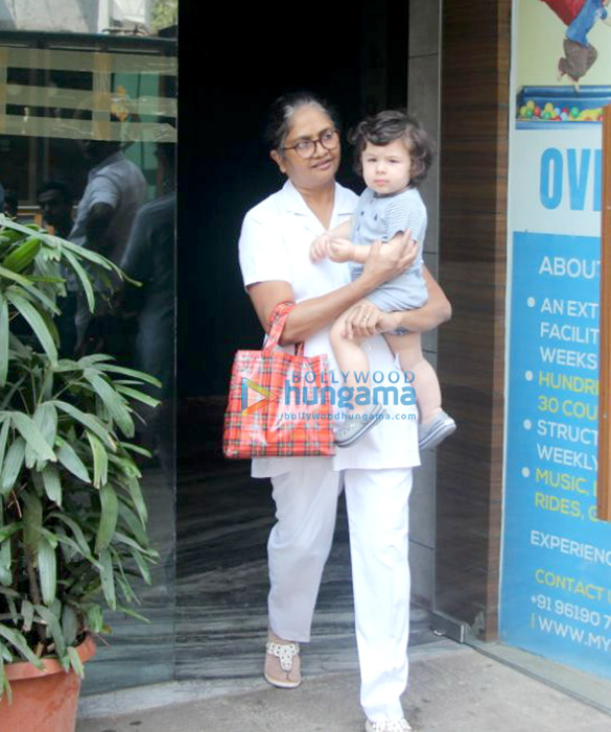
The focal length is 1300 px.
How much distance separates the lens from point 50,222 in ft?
13.7

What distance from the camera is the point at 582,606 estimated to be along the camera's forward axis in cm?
451

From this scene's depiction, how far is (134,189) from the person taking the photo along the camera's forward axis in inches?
168

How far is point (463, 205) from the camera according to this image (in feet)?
15.8

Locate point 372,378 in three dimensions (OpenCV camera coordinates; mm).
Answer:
(206, 39, 4016)

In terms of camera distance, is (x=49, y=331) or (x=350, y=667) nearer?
(x=49, y=331)

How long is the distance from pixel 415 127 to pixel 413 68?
1223 millimetres

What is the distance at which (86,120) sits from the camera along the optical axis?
4.16m

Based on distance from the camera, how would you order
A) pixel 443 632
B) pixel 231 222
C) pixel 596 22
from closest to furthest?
pixel 596 22 < pixel 443 632 < pixel 231 222

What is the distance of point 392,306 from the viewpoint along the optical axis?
3.95 m

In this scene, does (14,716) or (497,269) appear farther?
(497,269)

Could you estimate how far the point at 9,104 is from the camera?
160 inches

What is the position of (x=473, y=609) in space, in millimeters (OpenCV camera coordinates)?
(631, 914, 4891)

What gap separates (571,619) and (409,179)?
171cm

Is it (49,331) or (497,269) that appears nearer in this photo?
(49,331)

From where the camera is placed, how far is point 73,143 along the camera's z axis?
4.16m

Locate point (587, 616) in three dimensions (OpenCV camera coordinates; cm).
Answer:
(97, 87, 450)

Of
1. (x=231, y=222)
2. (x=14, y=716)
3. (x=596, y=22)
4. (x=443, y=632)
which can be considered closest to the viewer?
(x=14, y=716)

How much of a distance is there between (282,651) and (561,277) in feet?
5.27

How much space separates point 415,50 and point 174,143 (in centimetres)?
120

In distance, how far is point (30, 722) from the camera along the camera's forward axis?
3.59 metres

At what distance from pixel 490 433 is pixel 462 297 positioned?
52 cm

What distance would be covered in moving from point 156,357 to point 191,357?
432cm
